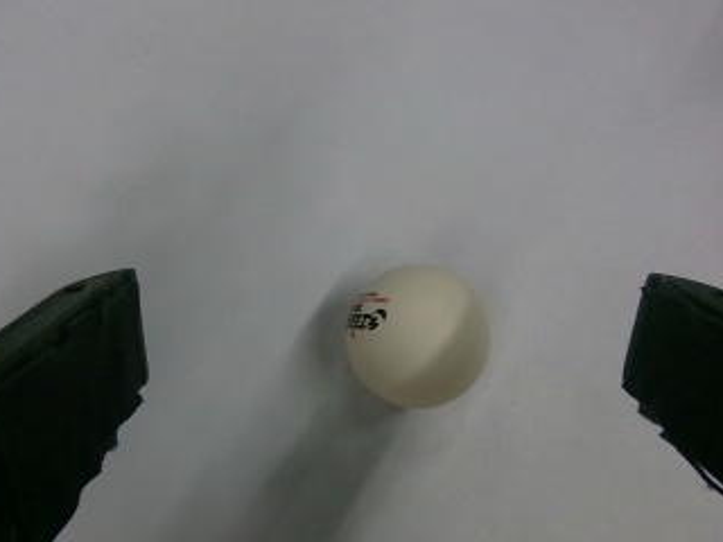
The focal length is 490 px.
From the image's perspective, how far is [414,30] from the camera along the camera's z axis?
196 mm

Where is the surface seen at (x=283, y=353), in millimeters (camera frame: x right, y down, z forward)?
(-24, 26, 152)

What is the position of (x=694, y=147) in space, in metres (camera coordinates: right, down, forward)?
(0.133, -0.049, 0.200)

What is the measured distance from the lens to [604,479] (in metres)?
0.16

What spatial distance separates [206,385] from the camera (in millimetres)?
146

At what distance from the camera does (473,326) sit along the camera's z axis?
130mm

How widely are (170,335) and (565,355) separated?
129 mm

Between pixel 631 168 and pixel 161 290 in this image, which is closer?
pixel 161 290

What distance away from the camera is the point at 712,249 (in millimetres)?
188

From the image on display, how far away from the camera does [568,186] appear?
186 mm

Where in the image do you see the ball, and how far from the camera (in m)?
(416, 337), 0.123 m

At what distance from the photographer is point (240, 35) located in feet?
0.60

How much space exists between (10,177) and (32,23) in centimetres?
6.2

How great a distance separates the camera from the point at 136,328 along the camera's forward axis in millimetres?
82

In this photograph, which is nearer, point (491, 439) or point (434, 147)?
point (491, 439)

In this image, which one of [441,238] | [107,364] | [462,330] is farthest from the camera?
[441,238]

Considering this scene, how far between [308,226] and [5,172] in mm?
101

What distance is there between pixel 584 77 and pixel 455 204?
0.272ft
